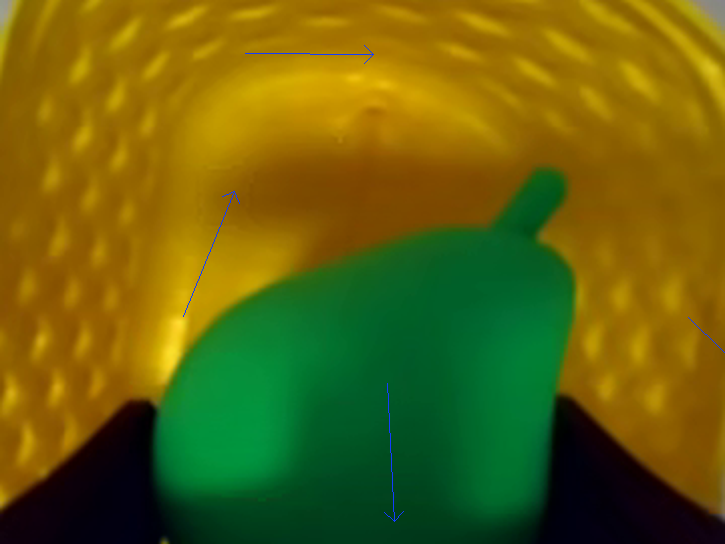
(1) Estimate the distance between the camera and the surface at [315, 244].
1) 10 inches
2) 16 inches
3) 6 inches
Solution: 1
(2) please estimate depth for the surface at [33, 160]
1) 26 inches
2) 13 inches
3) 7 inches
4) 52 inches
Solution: 3
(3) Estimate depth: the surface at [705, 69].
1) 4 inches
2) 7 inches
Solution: 2
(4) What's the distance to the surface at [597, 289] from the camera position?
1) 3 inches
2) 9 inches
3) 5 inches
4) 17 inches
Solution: 2
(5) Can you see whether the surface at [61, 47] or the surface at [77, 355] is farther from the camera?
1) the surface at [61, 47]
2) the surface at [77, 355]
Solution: 2
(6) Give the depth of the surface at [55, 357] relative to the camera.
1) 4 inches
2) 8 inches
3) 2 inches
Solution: 2
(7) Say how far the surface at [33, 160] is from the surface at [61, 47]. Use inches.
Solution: 1 inch
